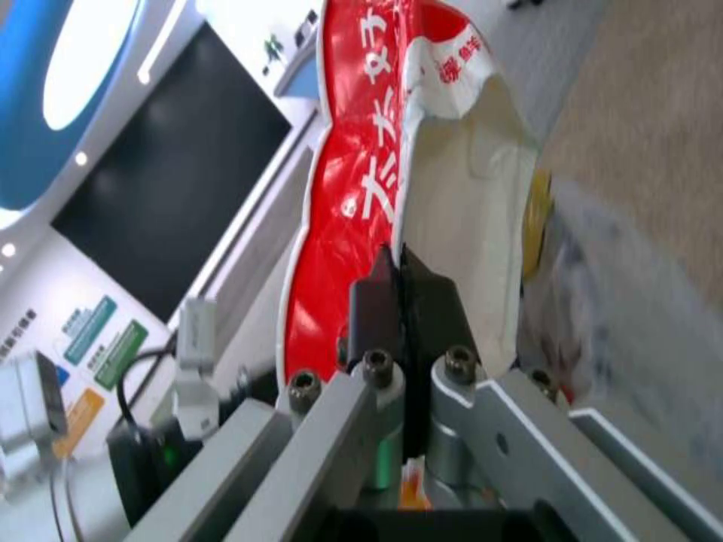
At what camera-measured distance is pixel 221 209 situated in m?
4.945

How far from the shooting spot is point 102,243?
4.872 meters

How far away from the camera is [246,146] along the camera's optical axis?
4887 mm

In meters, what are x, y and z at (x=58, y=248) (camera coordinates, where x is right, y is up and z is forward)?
(-4.179, 0.214, 4.966)

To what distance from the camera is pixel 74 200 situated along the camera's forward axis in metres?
4.774

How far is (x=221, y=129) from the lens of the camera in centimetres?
483.3

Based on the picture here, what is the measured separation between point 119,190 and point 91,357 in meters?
1.902

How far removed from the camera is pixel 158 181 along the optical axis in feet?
15.848

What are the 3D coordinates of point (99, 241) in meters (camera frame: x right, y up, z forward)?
(-3.534, 0.286, 4.866)

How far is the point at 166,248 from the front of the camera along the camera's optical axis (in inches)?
194.29

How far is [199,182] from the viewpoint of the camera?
15.995ft

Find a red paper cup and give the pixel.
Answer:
(361, 203)

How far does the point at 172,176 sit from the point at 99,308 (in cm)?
182.4

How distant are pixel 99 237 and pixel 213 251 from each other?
1.495 meters

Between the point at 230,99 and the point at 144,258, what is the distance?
1.984m
